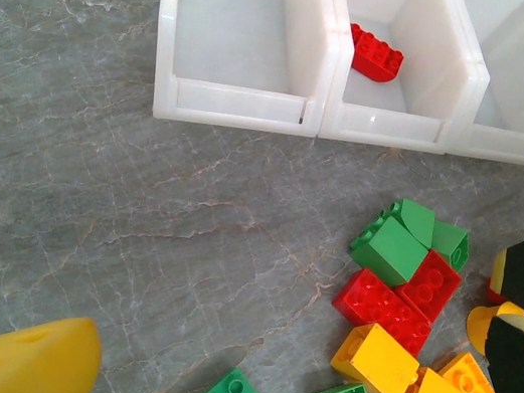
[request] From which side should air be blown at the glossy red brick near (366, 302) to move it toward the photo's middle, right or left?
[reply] right
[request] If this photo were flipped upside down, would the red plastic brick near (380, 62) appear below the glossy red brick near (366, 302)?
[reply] yes
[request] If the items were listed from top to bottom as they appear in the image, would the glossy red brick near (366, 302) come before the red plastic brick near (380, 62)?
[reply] no
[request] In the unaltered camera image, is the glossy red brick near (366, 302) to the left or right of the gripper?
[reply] right
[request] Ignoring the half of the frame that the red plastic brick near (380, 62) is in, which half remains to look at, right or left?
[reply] left
